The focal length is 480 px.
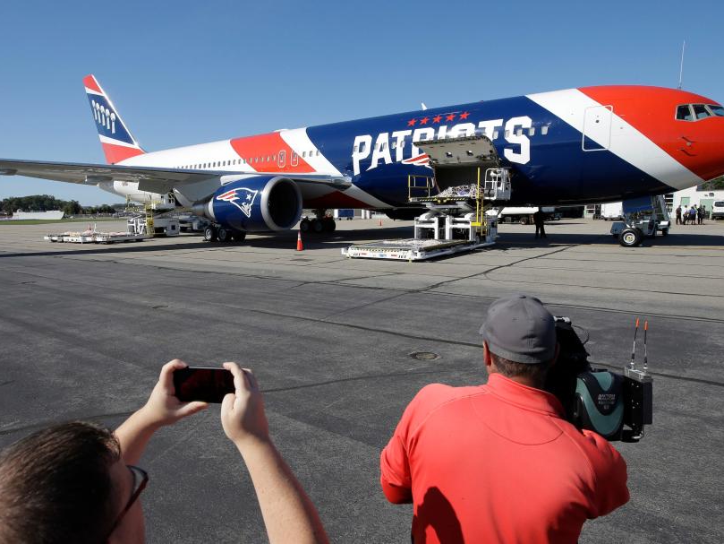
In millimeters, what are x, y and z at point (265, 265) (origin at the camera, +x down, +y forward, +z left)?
(-146, 11330, 2248)

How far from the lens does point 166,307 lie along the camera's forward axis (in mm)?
6860

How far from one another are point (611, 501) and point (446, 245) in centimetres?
1128

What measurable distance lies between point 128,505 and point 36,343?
5.33m

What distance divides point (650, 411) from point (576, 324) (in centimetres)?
401

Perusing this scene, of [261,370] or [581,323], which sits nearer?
[261,370]

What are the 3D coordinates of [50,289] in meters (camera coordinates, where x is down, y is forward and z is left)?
(0.31, 8.48, 5.39)

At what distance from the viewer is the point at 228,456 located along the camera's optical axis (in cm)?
287

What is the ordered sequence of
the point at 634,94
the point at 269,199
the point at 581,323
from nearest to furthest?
the point at 581,323
the point at 634,94
the point at 269,199

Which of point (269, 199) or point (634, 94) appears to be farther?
point (269, 199)

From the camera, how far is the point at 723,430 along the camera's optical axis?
3.00 m

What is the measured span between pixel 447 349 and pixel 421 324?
0.95m

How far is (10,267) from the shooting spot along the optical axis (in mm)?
11833

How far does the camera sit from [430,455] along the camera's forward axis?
1360 mm

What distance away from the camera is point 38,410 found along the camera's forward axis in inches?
137

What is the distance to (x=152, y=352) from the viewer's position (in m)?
4.81

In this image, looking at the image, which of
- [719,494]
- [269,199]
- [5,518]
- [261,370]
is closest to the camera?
[5,518]

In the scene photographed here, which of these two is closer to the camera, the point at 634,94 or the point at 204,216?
the point at 634,94

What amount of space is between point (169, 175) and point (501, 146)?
10.9 m

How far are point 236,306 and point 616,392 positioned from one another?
5.93 m

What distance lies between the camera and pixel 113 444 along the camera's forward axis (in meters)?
0.88

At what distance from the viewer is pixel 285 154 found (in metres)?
18.3

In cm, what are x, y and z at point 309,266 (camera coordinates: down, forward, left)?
(-12, 1099, 119)
